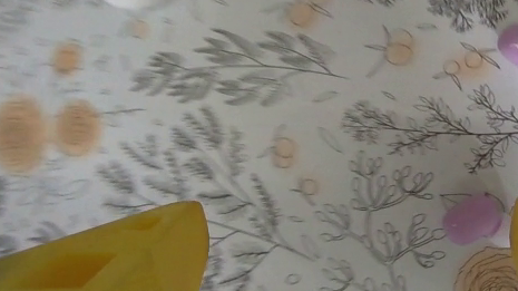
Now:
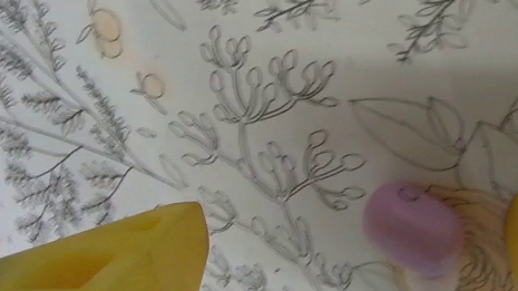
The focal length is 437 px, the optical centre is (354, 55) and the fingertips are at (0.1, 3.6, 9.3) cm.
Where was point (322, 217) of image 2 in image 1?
[416, 273]
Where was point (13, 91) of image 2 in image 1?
[192, 190]
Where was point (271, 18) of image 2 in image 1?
[397, 147]
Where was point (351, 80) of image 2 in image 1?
[442, 183]
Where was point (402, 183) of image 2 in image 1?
[468, 246]
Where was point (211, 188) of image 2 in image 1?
[337, 258]
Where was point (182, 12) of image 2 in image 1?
[340, 142]
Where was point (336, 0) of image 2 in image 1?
[437, 139]
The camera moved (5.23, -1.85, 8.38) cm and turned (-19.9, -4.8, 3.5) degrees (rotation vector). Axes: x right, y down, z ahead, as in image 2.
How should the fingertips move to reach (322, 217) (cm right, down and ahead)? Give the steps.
In image 1: (416, 273)
Lens distortion: small
Without the rotation = (416, 273) rotated by (19.9, 4.8, -3.5) degrees = (454, 103)
Disparity in x = 454 − 322 = 132 px
Pixels from centre = 454 − 354 = 100 px
Depth = (focal length × move right − pixels from centre × move ahead) / disparity = (437 × 5.23 − 100 × 8.38) / 132 = (2285.51 − 838) / 132 = 1447.51 / 132 = 11.0 cm
Right of the camera = (x − centre x) × depth / focal length = (322 − 354) × 11.0 / 437 = -0.8 cm
Down from the camera = (y − centre y) × depth / focal length = (217 − 55) × 11.0 / 437 = 4.1 cm
Offset = (right, down, depth) − fingertips = (-0.8, 4.1, 11.0) − (0.1, 3.6, 9.3) = (-0.9, 0.5, 1.7) cm
If I closed now, would that point be between the fingertips? maybe
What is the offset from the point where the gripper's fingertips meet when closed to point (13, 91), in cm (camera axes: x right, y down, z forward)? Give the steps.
In image 1: (192, 190)
Lens distortion: small
Without the rotation = (192, 190) rotated by (19.9, 4.8, -3.5) degrees = (242, 41)
Disparity in x = 242 − 13 = 229 px
Pixels from centre = 242 − 354 = -112 px
Depth = (focal length × move right − pixels from centre × move ahead) / disparity = (437 × 5.23 − (-112) × 8.38) / 229 = (2285.51 − (-938.56)) / 229 = 3224.07 / 229 = 14.1 cm
Right of the camera ≈ -11.2 cm
Down from the camera ≈ 1.2 cm
Offset = (right, down, depth) − fingertips = (-11.2, 1.2, 14.1) − (0.1, 3.6, 9.3) = (-11.3, -2.4, 4.8) cm
If I closed now, would that point be between the fingertips? no
